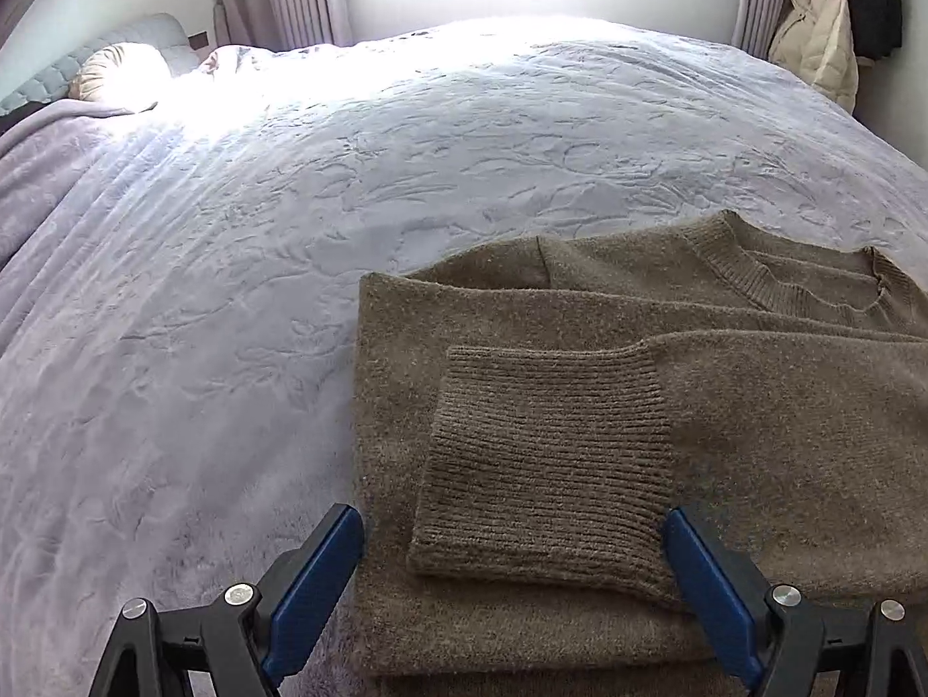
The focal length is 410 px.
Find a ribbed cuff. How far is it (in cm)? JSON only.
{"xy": [547, 480], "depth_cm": 11.8}
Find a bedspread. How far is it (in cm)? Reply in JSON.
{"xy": [166, 268], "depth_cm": 23.7}
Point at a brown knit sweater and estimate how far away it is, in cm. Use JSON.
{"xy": [547, 392], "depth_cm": 13.6}
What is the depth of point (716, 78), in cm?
48.7
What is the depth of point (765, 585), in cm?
7.0
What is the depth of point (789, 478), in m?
0.109
